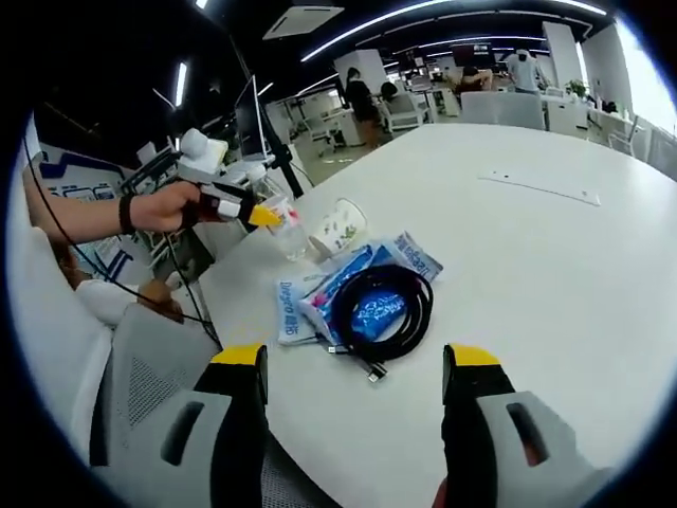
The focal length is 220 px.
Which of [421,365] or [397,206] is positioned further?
[397,206]

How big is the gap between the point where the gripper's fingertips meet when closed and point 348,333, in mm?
95

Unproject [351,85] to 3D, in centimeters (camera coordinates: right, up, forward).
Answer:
(4.3, 267.5, 295.7)

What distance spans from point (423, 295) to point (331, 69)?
5268 mm

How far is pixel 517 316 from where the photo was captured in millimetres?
178

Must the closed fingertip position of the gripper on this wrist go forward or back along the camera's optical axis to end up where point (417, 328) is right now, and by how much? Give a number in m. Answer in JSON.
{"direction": "forward", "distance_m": 0.077}

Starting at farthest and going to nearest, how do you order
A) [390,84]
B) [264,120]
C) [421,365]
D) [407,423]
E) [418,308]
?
1. [390,84]
2. [264,120]
3. [418,308]
4. [421,365]
5. [407,423]

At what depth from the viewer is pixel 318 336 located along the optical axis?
0.242 metres

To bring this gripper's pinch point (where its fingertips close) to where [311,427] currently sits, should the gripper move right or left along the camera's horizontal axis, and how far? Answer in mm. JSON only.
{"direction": "left", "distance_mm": 48}

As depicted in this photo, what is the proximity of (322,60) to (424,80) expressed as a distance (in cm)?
251.8

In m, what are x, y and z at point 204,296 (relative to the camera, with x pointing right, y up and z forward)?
(-0.310, -0.105, 0.398)

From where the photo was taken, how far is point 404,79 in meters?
2.984

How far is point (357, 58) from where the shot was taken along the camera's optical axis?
10.819ft

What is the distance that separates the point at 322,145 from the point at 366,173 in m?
4.367

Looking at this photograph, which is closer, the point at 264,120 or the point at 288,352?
the point at 288,352

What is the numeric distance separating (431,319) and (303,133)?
504.6cm

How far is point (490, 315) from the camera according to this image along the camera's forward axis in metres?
0.195

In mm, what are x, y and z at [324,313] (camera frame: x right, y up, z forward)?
(-26, -70, 230)

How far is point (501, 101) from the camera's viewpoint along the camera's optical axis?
0.704 m

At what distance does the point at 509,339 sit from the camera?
166mm

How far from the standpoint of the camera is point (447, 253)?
28.6cm

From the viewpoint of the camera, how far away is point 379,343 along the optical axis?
0.202 metres

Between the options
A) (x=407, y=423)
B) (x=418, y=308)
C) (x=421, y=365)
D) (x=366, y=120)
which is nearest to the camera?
(x=407, y=423)

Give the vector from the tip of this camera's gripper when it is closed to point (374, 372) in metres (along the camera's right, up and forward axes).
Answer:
(0.013, -0.062, 0.059)

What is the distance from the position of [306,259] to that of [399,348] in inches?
9.28

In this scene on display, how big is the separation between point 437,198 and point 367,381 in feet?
1.144

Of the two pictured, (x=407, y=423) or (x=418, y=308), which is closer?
(x=407, y=423)
